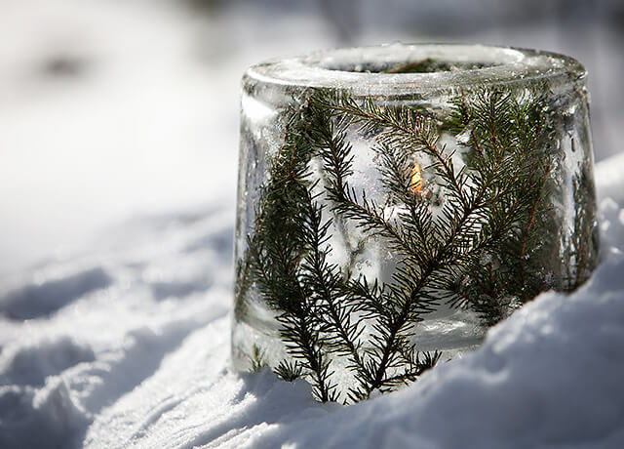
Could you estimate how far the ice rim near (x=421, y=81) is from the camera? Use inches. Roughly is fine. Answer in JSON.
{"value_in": 22}
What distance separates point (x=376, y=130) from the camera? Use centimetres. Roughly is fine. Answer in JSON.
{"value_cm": 55}
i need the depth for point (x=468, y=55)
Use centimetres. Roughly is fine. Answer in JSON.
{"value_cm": 68}
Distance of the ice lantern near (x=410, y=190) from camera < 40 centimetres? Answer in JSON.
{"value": false}
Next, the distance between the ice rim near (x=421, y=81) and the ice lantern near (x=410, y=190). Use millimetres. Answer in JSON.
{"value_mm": 65}
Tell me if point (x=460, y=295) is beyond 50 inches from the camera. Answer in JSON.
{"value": false}
